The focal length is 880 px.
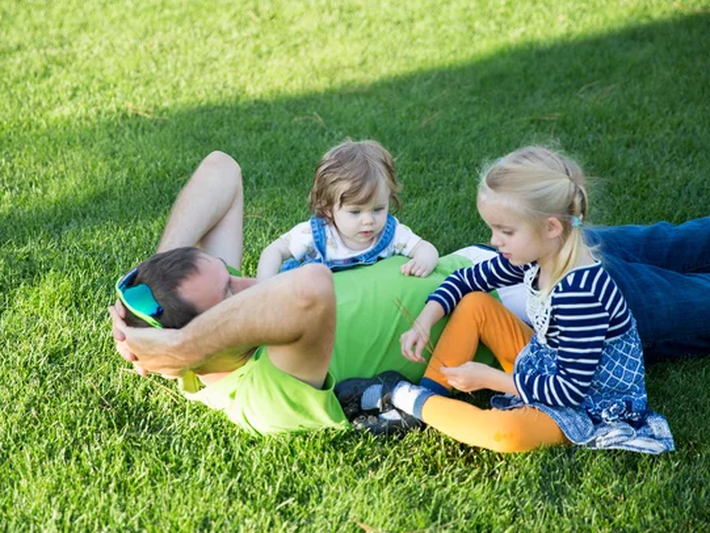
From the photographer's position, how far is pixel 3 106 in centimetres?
559

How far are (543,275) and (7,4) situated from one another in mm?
6422

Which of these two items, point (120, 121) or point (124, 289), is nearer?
point (124, 289)

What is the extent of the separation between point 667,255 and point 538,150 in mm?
993

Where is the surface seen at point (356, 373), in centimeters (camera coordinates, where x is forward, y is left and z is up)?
(297, 0, -36)

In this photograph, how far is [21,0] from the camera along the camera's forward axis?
25.3ft

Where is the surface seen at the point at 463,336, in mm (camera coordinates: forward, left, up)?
(3027, -376, -243)

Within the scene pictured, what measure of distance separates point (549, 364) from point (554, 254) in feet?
1.19

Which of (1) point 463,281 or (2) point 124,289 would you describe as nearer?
(2) point 124,289

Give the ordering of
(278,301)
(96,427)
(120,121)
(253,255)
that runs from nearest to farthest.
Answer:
(278,301) < (96,427) < (253,255) < (120,121)

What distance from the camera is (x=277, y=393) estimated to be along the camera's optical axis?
2.67m

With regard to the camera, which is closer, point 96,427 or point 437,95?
point 96,427

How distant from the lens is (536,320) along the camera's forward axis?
2882 millimetres

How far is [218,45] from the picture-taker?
686 cm

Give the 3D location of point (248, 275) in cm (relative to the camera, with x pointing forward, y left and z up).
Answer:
(388, 47, -4)

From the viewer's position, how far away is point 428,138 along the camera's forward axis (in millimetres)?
5288

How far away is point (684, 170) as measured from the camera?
4.78 meters

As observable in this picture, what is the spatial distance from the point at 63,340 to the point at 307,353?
1.24 meters

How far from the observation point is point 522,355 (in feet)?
9.78

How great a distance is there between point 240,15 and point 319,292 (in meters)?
5.55

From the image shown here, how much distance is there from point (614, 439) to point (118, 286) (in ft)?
5.28

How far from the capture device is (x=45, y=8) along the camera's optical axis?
7.54 meters

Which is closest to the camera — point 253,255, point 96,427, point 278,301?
point 278,301
